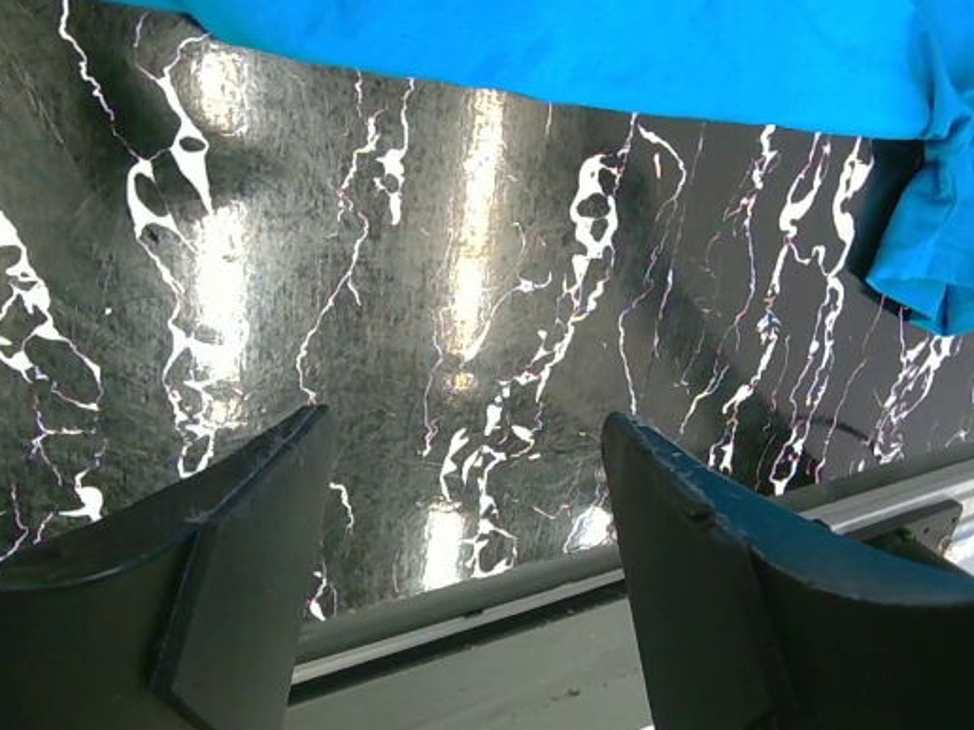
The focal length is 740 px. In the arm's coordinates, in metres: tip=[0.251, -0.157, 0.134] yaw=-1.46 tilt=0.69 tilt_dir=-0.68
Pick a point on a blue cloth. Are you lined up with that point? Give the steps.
Blue cloth: at (844, 0)
Going straight down, the gripper lands at: (285, 257)
Gap right in the picture ≈ 0.250 m
Gap up in the picture ≈ 0.085 m
Picture right, in the arm's axes = (cos(yaw), sin(yaw)) = (cos(-1.46), sin(-1.46)) = (0.111, -0.994)
Picture up, in the arm's axes = (-sin(yaw), cos(yaw)) = (0.994, 0.111)
Move = gap right × picture right + gap up × picture up = 0.250 × (0.111, -0.994) + 0.085 × (0.994, 0.111) = (0.112, -0.239) m
New position = tip + move = (0.251, -0.157) + (0.112, -0.239) = (0.363, -0.396) m
Length of the move = √(0.112² + (-0.239)²) = 0.264 m
Lined up (within 0.02 m)? 0.264 ≥ 0.02, so no
